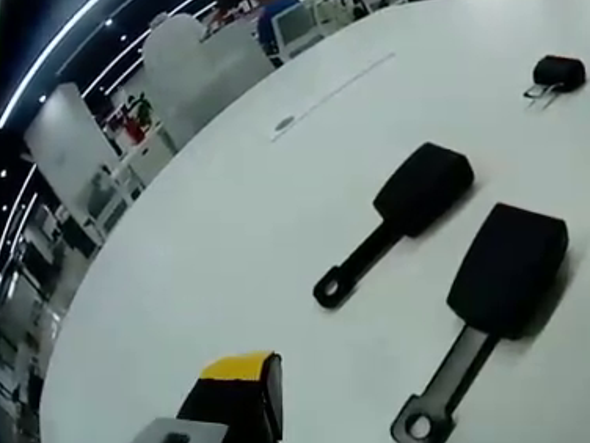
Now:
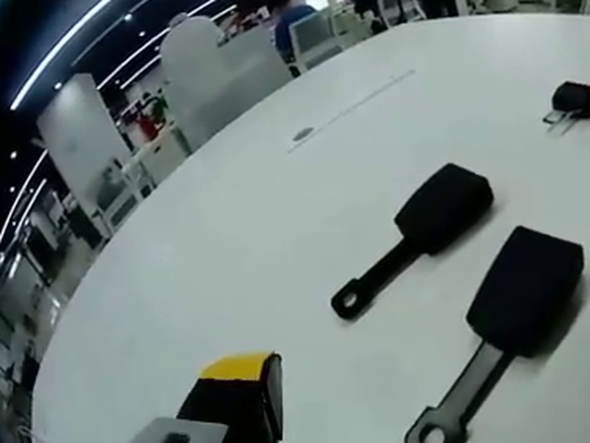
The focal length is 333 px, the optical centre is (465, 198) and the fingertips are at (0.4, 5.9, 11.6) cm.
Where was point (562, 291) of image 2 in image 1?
[546, 269]
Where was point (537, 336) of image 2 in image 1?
[522, 318]
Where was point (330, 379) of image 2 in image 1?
[316, 370]
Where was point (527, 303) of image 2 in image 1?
[509, 283]
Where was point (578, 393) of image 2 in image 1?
[567, 375]
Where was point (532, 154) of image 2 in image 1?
[513, 130]
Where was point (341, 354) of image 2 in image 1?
[327, 343]
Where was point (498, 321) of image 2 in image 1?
[480, 303]
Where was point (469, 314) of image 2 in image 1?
[450, 297]
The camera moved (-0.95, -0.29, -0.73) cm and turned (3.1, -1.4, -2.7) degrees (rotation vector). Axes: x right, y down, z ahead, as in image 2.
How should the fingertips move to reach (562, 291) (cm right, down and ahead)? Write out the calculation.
Match in image 1: (546, 269)
Lens distortion: too large to triangulate
Estimated depth: about 17.5 cm
Right of the camera: about 5.4 cm
Down from the camera: about 5.2 cm
Offset = (right, down, depth) - fingertips = (5.4, 5.2, 17.5) - (0.4, 5.9, 11.6) = (5.0, -0.7, 5.9) cm
Would closing now pinch that exact spot? no
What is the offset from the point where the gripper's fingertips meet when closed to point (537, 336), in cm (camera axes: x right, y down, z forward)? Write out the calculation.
Match in image 1: (522, 318)
Lens distortion: too large to triangulate
Estimated depth: about 17.0 cm
Right of the camera: about 4.0 cm
Down from the camera: about 7.6 cm
Offset = (right, down, depth) - fingertips = (4.0, 7.6, 17.0) - (0.4, 5.9, 11.6) = (3.6, 1.7, 5.4) cm
Would closing now pinch that exact spot? no
